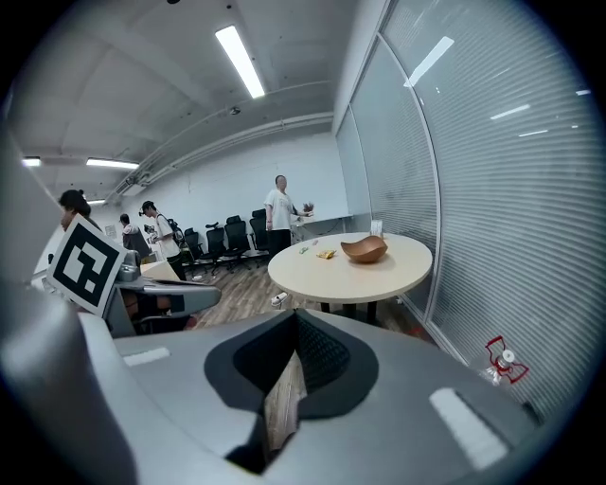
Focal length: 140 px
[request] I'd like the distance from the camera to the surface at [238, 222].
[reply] around 308 cm
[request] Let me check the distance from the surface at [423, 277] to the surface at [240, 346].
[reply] around 65 cm
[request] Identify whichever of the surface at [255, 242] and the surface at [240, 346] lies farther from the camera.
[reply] the surface at [255, 242]
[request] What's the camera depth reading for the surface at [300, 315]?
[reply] around 9 cm
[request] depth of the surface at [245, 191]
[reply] around 306 cm
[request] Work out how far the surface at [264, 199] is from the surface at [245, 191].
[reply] around 50 cm
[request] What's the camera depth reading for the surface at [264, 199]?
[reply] around 305 cm
